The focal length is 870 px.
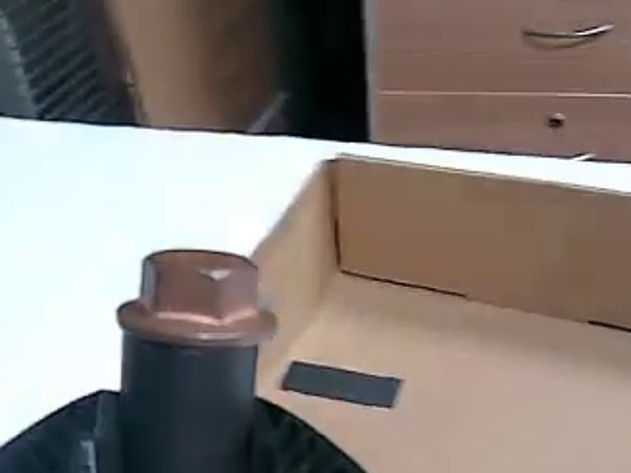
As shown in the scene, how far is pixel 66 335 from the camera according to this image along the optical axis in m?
0.418

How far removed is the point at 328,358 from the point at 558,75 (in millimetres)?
1198

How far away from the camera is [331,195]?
436 mm

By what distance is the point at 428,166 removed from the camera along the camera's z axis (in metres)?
0.410

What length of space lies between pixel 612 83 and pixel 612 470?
1.249m

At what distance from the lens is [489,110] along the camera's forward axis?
5.015ft

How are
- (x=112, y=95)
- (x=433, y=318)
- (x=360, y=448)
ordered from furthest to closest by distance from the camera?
(x=112, y=95), (x=433, y=318), (x=360, y=448)

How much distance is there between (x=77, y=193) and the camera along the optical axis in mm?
542

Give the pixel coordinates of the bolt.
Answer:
(197, 279)

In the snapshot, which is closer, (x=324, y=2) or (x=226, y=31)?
(x=226, y=31)

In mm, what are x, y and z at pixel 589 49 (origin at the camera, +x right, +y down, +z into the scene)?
(426, -292, 1455)

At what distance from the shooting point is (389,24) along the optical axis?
59.07 inches

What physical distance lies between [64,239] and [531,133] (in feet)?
3.829

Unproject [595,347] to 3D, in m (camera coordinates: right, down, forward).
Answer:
(0.117, 0.047, 0.380)

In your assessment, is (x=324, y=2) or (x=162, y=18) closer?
(x=162, y=18)

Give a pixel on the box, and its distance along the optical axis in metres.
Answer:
(541, 248), 0.395 metres

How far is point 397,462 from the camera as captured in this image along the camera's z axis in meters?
0.333

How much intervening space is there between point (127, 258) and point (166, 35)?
1.072 metres

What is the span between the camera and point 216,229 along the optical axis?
1.607 feet
